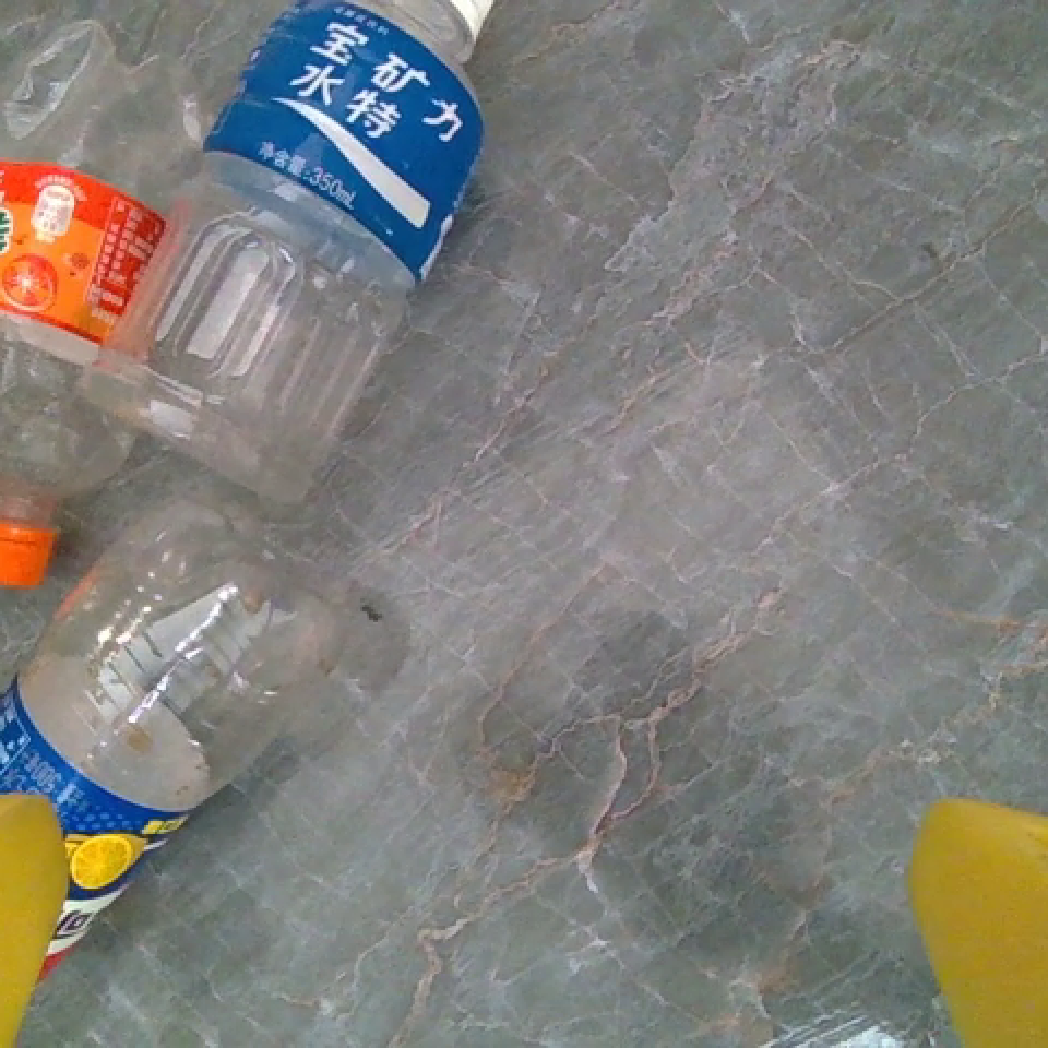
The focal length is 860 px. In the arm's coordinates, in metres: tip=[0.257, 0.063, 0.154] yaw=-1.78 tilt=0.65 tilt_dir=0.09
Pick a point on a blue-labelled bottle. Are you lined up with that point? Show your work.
Blue-labelled bottle: pixel (265, 311)
Going straight down, the gripper lands at: (603, 729)
Error right in the picture ~ -0.074 m
Error up in the picture ~ 0.103 m
Picture right, in the arm's axes = (cos(yaw), sin(yaw)) = (cos(-1.78), sin(-1.78)) = (-0.208, -0.978)
Picture up, in the arm's axes = (-sin(yaw), cos(yaw)) = (0.978, -0.208)
Move = error right * picture right + error up * picture up = -0.074 * (-0.208, -0.978) + 0.103 * (0.978, -0.208) = (0.116, 0.051) m
New position = tip + move = (0.257, 0.063) + (0.116, 0.051) = (0.373, 0.114) m
Distance to move = sqrt(0.116**2 + 0.051**2) = 0.127 m
Lined up (within 0.02 m)? 0.127 >= 0.02, so no
